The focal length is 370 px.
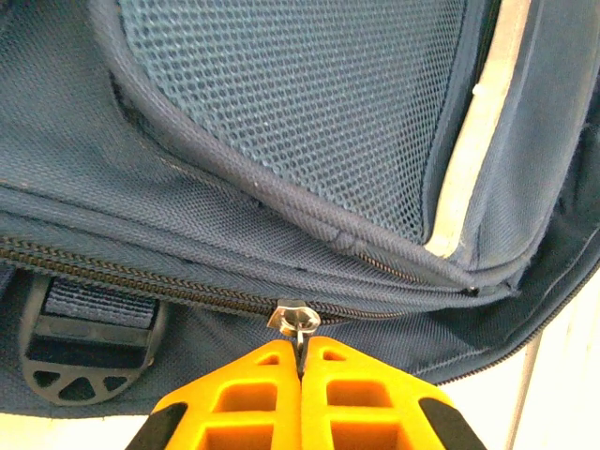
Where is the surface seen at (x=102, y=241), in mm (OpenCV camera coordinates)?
(-39, 4, 73)

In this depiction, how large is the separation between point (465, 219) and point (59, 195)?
102 millimetres

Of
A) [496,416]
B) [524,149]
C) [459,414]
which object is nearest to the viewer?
[459,414]

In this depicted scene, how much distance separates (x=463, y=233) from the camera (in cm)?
10.6

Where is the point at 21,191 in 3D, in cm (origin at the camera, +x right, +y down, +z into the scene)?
(-5.1, -0.6, 6.7)

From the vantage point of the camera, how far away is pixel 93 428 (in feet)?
0.41

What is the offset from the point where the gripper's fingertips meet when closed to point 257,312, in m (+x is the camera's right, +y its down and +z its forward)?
(-0.011, -0.011, 0.001)

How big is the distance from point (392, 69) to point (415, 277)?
0.191 feet

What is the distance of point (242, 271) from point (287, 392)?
0.03m

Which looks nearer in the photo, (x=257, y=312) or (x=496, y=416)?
(x=257, y=312)

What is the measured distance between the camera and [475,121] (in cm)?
11.5

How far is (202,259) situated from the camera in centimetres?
7.8

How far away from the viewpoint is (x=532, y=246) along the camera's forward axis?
0.404ft

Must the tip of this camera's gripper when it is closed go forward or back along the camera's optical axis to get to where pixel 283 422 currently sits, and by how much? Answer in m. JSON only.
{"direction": "back", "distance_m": 0.036}

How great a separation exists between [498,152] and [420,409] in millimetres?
87

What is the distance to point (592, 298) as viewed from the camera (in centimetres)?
29.1

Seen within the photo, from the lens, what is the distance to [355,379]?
71mm

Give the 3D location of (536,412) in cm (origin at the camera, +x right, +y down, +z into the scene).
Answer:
(16.4, 13.0, 24.6)

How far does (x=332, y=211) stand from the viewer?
0.266 ft

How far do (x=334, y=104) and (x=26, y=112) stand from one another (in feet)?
0.22

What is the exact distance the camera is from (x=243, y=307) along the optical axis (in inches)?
3.63

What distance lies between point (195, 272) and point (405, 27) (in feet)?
0.29

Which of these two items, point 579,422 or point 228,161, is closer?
point 228,161

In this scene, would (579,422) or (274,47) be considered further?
(579,422)

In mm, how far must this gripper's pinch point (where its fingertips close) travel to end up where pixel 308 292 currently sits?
17

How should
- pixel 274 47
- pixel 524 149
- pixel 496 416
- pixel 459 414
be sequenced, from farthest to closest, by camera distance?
1. pixel 496 416
2. pixel 524 149
3. pixel 274 47
4. pixel 459 414

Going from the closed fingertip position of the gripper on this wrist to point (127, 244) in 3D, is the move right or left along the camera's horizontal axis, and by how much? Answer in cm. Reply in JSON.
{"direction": "left", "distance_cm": 3.5}
